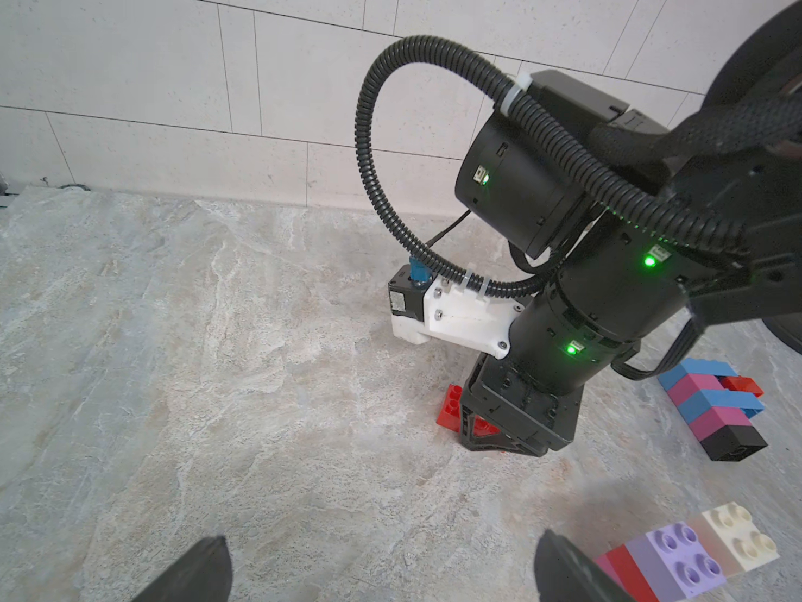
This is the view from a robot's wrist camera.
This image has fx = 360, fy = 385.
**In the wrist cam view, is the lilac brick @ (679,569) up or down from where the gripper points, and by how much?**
10.7 cm down.

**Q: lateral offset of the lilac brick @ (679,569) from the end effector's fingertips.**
16.3 cm to the right.

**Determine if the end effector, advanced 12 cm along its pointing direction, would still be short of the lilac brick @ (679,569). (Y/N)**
N.

